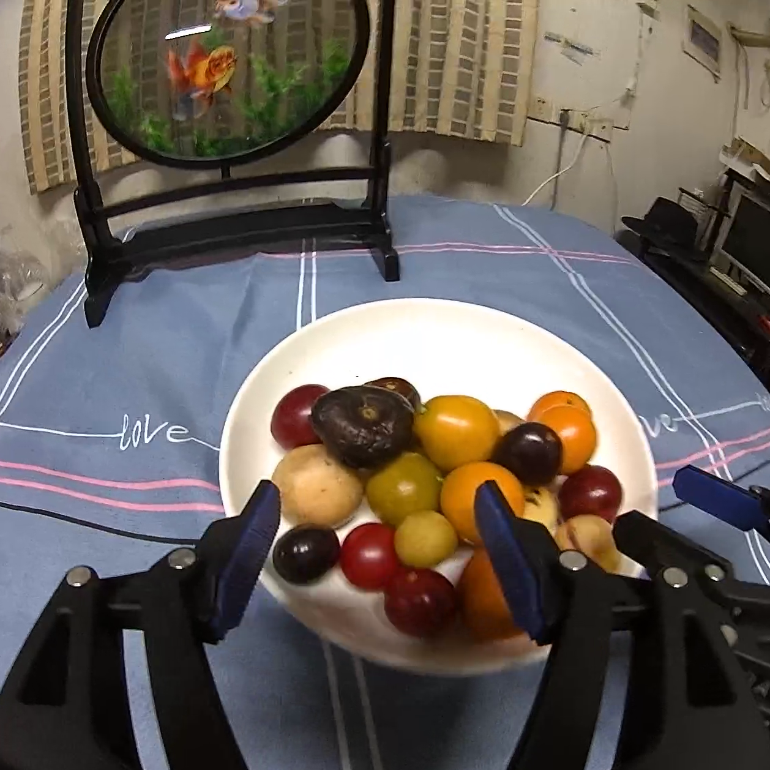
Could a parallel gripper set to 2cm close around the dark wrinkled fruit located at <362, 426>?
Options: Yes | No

No

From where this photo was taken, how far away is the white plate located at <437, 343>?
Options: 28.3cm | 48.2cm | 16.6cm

28.3cm

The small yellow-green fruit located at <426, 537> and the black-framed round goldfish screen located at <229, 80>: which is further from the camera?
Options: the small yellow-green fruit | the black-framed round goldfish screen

the black-framed round goldfish screen

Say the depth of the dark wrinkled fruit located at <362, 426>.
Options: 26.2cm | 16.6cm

16.6cm

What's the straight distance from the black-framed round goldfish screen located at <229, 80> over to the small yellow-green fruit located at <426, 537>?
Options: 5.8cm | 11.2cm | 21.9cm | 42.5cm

42.5cm

